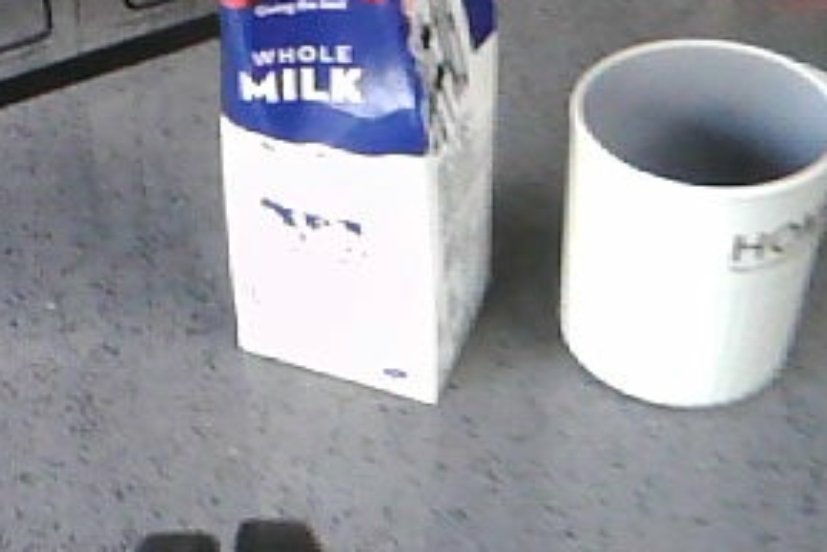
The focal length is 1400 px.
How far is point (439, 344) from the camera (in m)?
0.462
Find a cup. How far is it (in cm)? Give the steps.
Location: (708, 144)
Edge pixels: (632, 393), (732, 44)
Apparent span = √((732 - 632)² + (393 - 44)²) = 363 px
True span ≈ 11.9 cm
Distance from the camera = focal length × true span / apparent span = 1400 × 11.9 / 363 = 45.9 cm
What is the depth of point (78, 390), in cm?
49.2
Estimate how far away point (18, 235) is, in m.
0.557
